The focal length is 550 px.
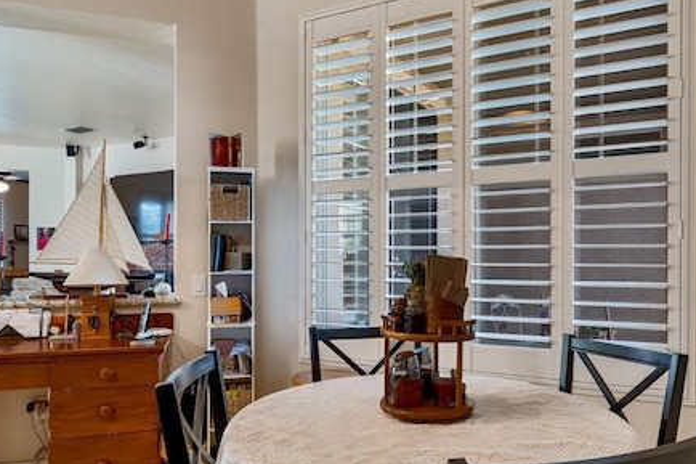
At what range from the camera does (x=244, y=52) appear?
3507 millimetres

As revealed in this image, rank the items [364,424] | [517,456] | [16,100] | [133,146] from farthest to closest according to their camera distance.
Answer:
1. [133,146]
2. [16,100]
3. [364,424]
4. [517,456]

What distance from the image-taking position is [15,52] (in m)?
4.84

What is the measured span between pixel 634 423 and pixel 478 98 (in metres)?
1.66

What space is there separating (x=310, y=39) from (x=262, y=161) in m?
0.76

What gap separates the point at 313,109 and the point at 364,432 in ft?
7.45

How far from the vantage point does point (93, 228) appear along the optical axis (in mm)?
3080

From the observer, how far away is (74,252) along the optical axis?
3043 millimetres

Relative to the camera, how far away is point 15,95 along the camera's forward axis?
6000 millimetres

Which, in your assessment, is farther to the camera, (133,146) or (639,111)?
(133,146)

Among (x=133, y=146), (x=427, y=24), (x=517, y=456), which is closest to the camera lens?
(x=517, y=456)

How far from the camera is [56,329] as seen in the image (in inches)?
122

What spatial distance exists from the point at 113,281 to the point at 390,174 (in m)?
1.51

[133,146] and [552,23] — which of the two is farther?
[133,146]

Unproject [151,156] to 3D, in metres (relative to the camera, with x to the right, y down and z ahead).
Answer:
(-2.65, -1.01, 7.93)

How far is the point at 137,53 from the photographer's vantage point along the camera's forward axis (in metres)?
4.70

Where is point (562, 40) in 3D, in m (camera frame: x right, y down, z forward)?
(0.97, -0.86, 2.48)

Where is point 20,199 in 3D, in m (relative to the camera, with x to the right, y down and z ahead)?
(-4.99, -0.46, 9.06)

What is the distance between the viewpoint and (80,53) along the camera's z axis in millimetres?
4817

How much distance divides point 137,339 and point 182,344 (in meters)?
0.36

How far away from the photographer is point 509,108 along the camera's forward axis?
263 centimetres

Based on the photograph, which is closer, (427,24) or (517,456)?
(517,456)

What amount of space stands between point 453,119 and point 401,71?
1.37ft
